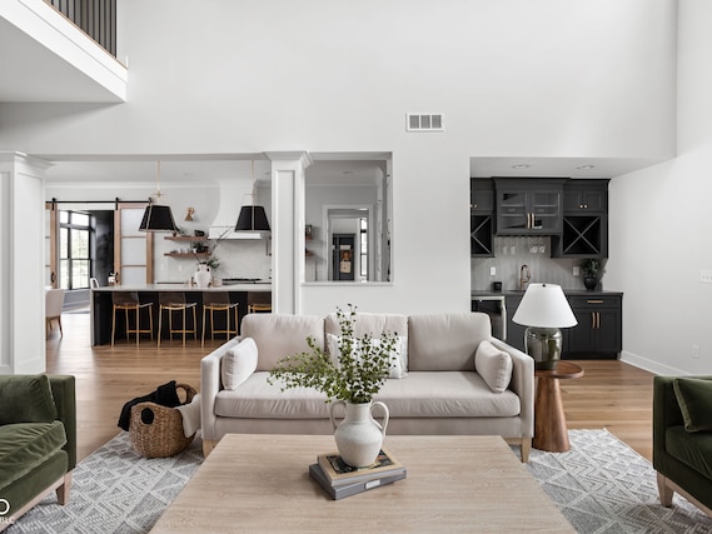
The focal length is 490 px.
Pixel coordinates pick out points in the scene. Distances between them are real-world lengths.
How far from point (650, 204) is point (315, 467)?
16.7 ft

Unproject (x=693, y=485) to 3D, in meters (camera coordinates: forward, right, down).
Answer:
(2.16, 1.51, 0.98)

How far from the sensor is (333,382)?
1.86 metres

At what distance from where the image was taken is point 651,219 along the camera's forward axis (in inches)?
211

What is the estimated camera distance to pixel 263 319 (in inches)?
141

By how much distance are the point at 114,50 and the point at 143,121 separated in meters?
0.73

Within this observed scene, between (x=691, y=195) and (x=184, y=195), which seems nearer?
(x=691, y=195)

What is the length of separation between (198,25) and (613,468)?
200 inches

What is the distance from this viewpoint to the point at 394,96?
4780 millimetres

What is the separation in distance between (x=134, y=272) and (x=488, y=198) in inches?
272

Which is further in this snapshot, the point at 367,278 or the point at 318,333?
the point at 367,278

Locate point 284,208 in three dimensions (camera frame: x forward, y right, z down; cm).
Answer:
(472, -69, -57)

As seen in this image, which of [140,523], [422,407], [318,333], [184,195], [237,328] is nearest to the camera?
[140,523]

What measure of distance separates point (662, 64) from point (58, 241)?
10657mm

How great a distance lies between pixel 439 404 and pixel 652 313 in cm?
367

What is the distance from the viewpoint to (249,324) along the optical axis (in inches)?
141

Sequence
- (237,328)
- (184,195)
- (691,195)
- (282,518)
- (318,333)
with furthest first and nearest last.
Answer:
(184,195), (237,328), (691,195), (318,333), (282,518)

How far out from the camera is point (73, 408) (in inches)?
95.6

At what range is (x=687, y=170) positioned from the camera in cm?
475

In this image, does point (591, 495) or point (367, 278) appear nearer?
point (591, 495)

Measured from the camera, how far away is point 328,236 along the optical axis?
30.1 ft

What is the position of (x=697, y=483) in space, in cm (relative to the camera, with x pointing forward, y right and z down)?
(214, 150, 95)

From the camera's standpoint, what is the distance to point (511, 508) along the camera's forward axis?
166 cm
